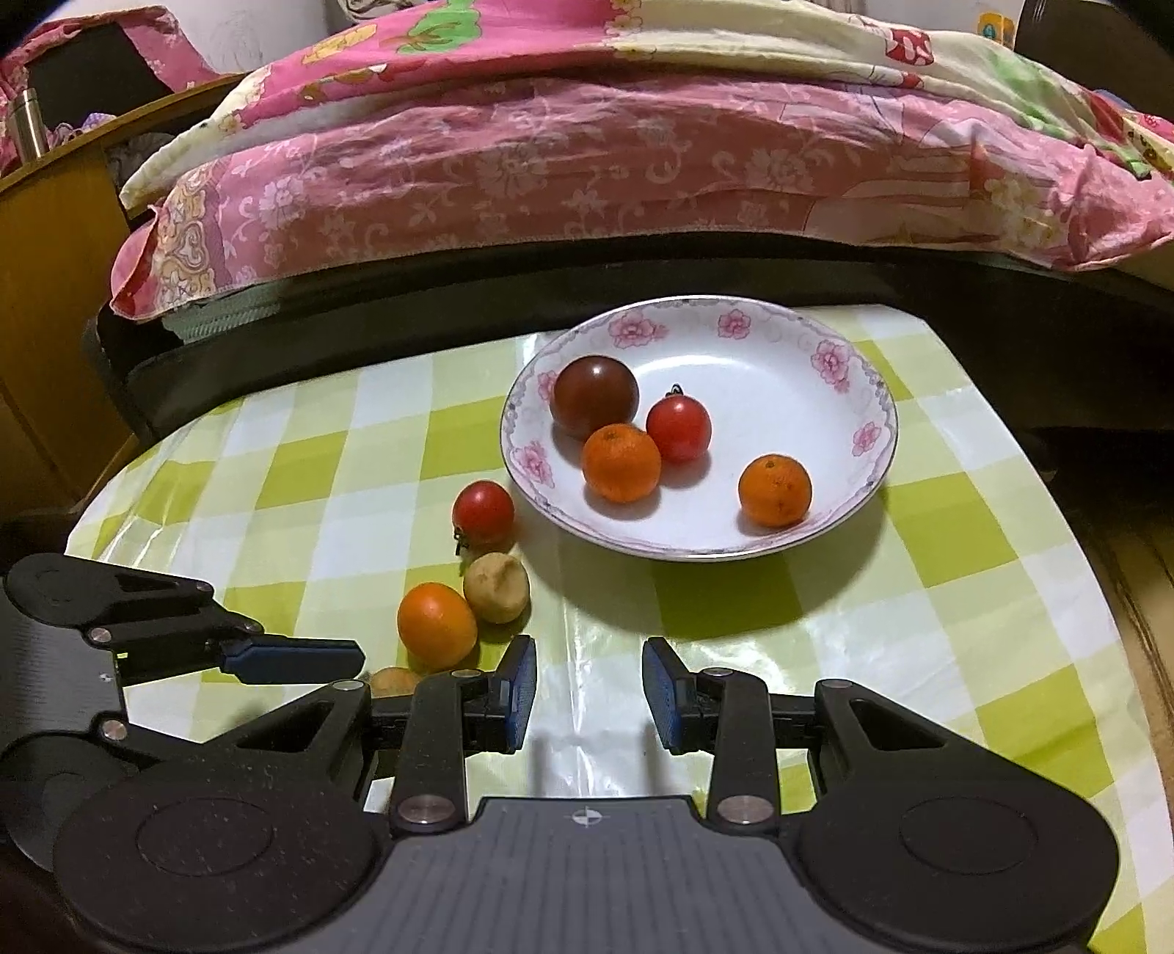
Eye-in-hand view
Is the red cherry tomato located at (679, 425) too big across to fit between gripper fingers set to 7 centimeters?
No.

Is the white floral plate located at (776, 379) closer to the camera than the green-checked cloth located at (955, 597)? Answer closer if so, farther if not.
farther

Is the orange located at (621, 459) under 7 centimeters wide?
Yes.

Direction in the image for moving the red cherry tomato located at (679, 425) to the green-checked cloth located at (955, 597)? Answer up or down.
down

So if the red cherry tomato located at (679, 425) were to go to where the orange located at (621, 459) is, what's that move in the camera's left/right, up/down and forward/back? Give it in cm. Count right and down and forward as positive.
-2.6, 1.6, -0.9

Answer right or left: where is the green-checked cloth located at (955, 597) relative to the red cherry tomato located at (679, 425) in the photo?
right

